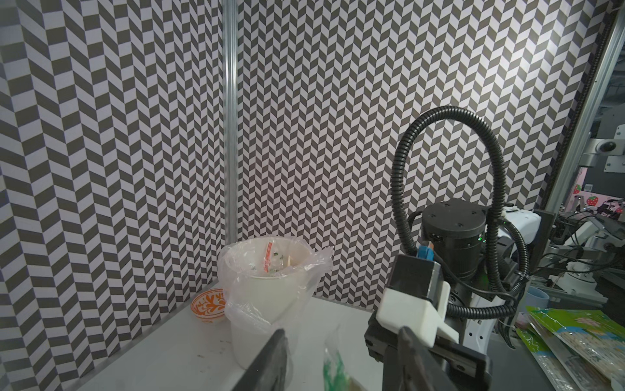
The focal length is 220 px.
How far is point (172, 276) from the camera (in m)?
0.606
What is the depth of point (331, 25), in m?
0.605
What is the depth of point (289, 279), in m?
0.424
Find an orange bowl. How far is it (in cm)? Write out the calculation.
Location: (209, 303)
Edges: (205, 291), (212, 323)
Size in pixels = sqrt((212 - 205)**2 + (323 - 291)**2) = 33 px
Real size ~ 8.8 cm
Depth = focal length * real size / size in pixels = 220 * 8.8 / 33 = 58.7 cm
